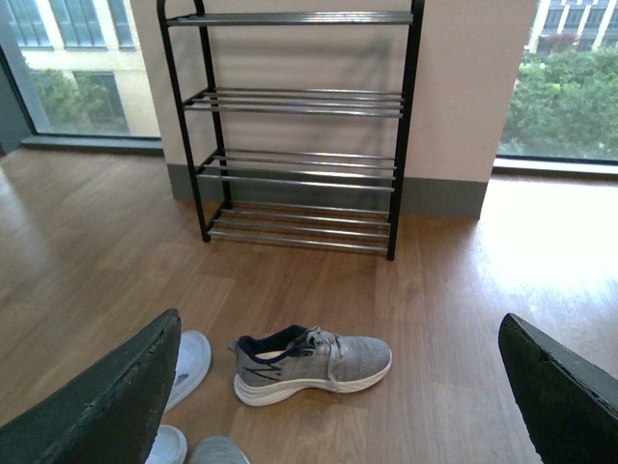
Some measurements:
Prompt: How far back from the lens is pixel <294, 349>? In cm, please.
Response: 66.7

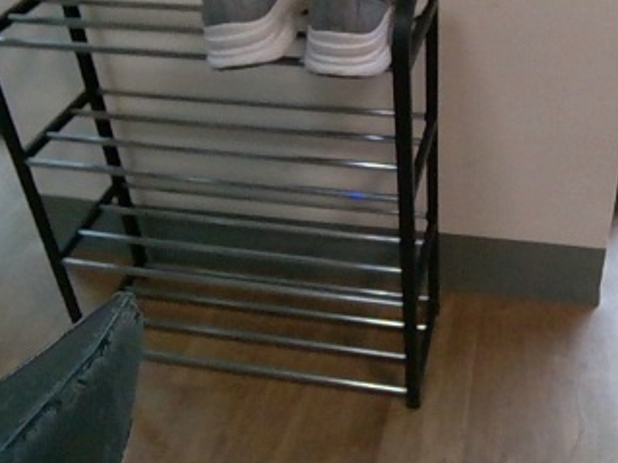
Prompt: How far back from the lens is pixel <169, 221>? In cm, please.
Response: 117.3

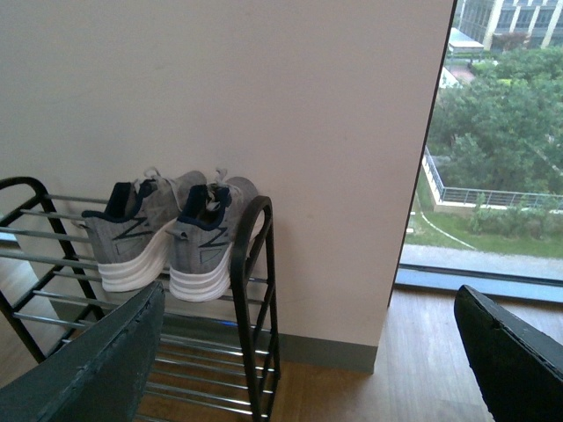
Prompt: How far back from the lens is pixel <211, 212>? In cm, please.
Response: 48.0

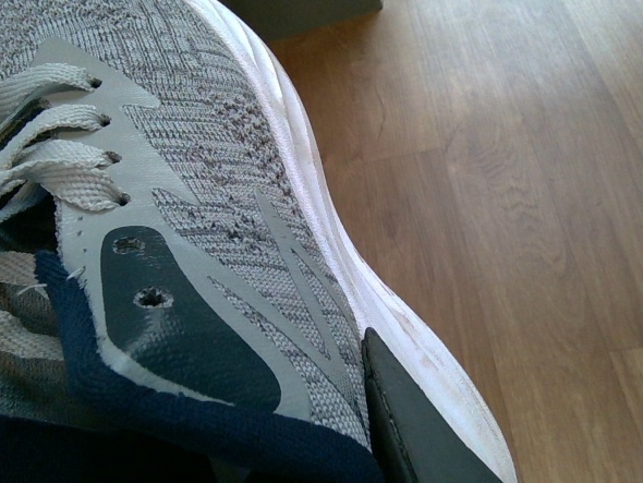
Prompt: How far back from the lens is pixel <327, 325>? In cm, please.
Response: 7.6

